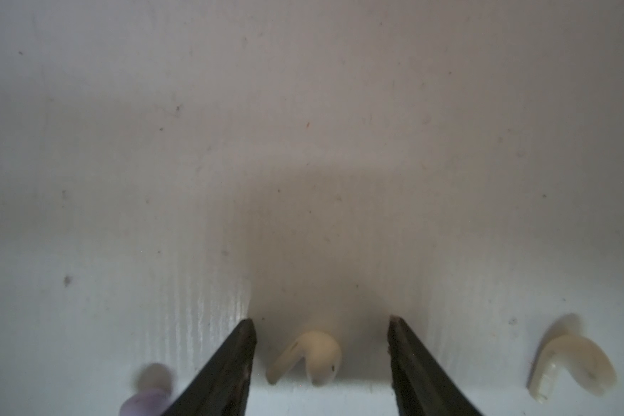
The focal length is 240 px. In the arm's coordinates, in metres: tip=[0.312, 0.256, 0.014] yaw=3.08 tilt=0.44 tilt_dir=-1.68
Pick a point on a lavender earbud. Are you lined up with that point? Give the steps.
Lavender earbud: at (149, 391)
Spot straight below the gripper: (319, 325)
Gap right in the picture ≈ -0.066 m
Gap up in the picture ≈ -0.020 m
Picture right, in the arm's axes = (cos(yaw), sin(yaw)) = (cos(3.08), sin(3.08)) = (-0.998, 0.062)
Picture up, in the arm's axes = (-sin(yaw), cos(yaw)) = (-0.062, -0.998)
Move = gap right × picture right + gap up × picture up = -0.066 × (-0.998, 0.062) + (-0.020) × (-0.062, -0.998) = (0.067, 0.016) m
Goal = tip + move = (0.312, 0.256) + (0.067, 0.016) = (0.379, 0.272) m
Distance to move = √(0.067² + 0.016²) = 0.069 m
Lined up (within 0.02 m)? 0.069 ≥ 0.02, so no
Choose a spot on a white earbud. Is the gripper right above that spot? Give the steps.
White earbud: at (308, 357)
Spot straight below the gripper: (319, 325)
Gap right in the picture ≈ -0.004 m
Gap up in the picture ≈ -0.012 m
Picture right, in the arm's axes = (cos(yaw), sin(yaw)) = (cos(3.08), sin(3.08)) = (-0.998, 0.062)
Picture up, in the arm's axes = (-sin(yaw), cos(yaw)) = (-0.062, -0.998)
Move = gap right × picture right + gap up × picture up = -0.004 × (-0.998, 0.062) + (-0.012) × (-0.062, -0.998) = (0.005, 0.012) m
Goal = tip + move = (0.312, 0.256) + (0.005, 0.012) = (0.317, 0.268) m
Distance to move = √(0.005² + 0.012²) = 0.013 m
Lined up (within 0.02 m)? 0.013 < 0.02, so yes
